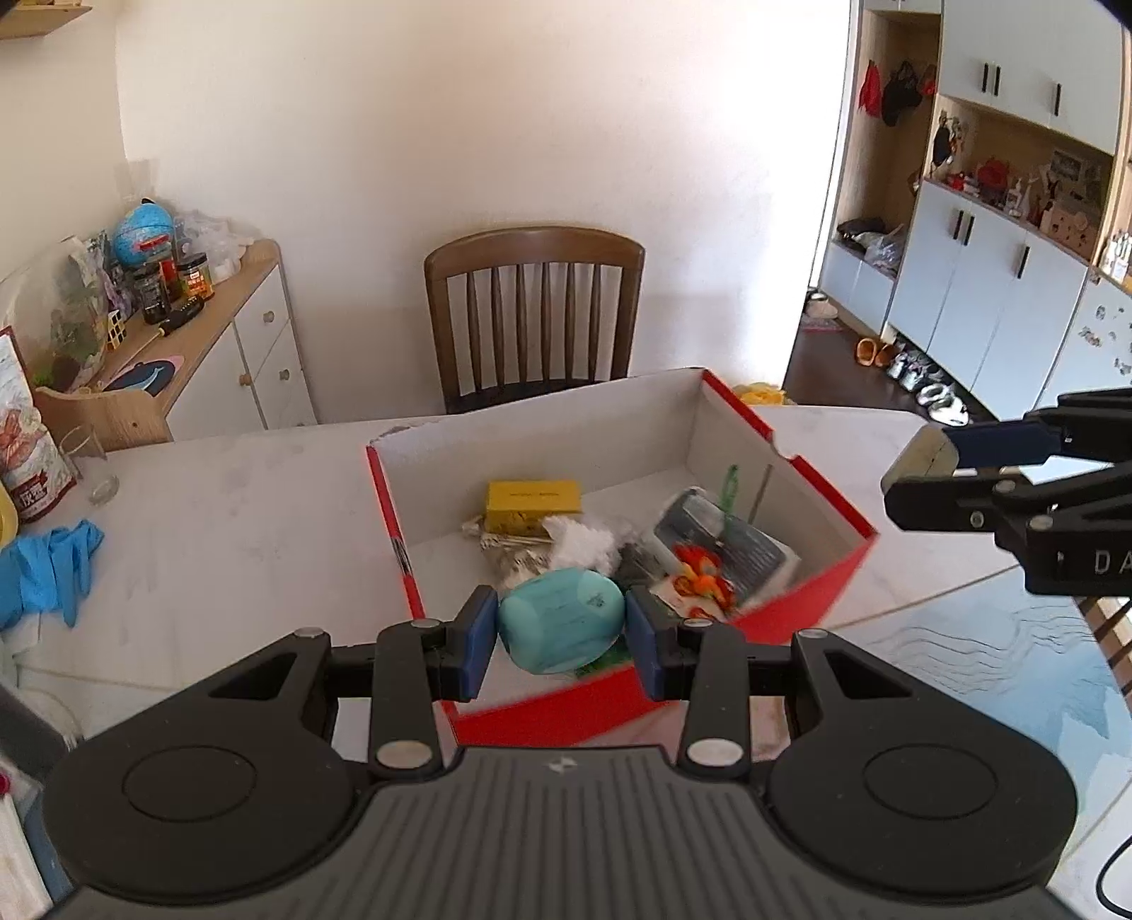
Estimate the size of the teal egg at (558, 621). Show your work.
Real span ≈ 3.4 cm
Edge pixels: (503, 643), (622, 596)
Apparent span = √((622 - 503)² + (643 - 596)²) = 128 px
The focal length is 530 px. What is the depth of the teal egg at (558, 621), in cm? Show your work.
Distance from the camera = focal length × real span / apparent span = 530 × 3.4 / 128 = 14.1 cm
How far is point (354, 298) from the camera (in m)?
1.073
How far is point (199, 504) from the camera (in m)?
0.440
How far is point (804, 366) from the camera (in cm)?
227.3
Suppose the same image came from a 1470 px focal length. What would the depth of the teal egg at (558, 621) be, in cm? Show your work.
Distance from the camera = focal length × real span / apparent span = 1470 × 3.4 / 128 = 39.0 cm
